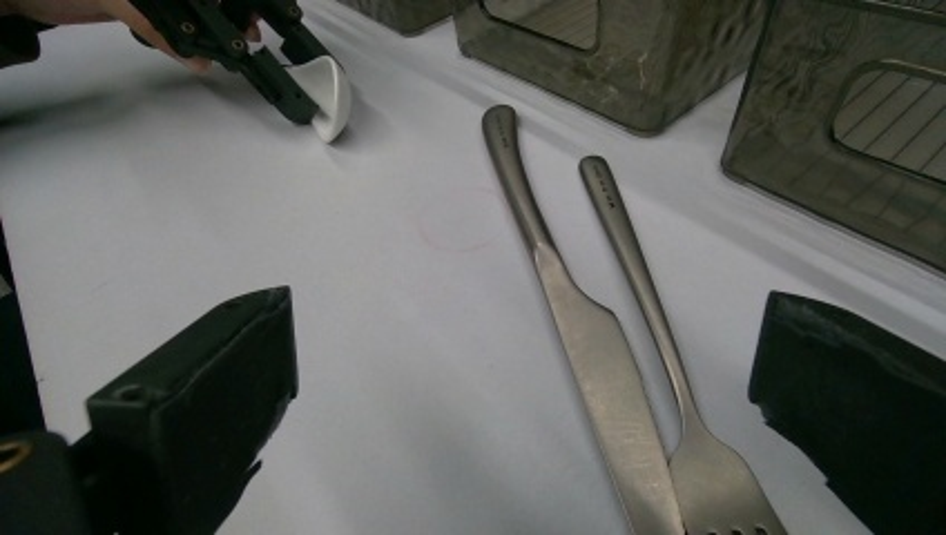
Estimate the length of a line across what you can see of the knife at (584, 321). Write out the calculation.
True span: about 1.9 cm
Opposite edges: (558, 331), (610, 312)
Span in pixels = sqrt((610 - 558)^2 + (331 - 312)^2) = 55 px
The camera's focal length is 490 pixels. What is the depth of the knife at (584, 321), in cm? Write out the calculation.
Distance from the camera = focal length * true span / span in pixels = 490 * 1.9 / 55 = 16.9 cm
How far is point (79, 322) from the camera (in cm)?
20.2
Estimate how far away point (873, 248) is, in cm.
17.2
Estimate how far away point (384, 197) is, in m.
0.227
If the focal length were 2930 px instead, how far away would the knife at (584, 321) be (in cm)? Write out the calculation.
Distance from the camera = focal length * true span / span in pixels = 2930 * 1.9 / 55 = 101.2 cm
